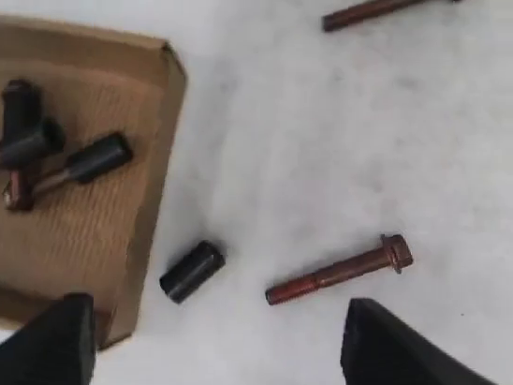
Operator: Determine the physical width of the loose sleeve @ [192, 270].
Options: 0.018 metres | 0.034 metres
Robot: 0.018 metres
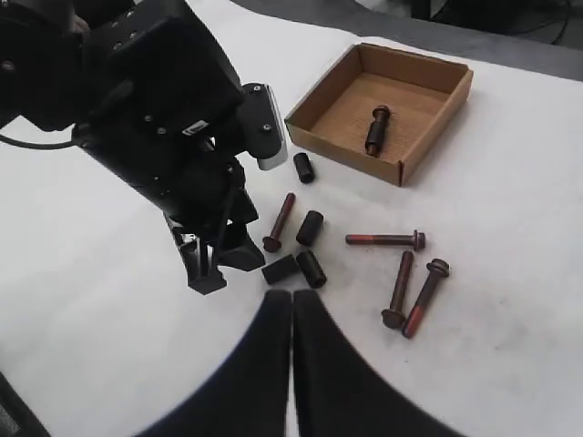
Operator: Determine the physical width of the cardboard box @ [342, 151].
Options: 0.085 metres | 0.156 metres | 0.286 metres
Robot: 0.156 metres
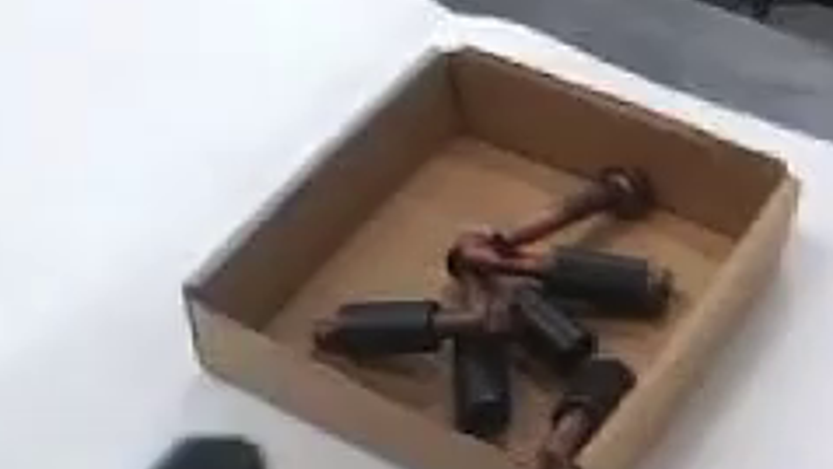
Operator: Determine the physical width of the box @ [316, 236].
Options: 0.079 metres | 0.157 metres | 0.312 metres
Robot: 0.157 metres
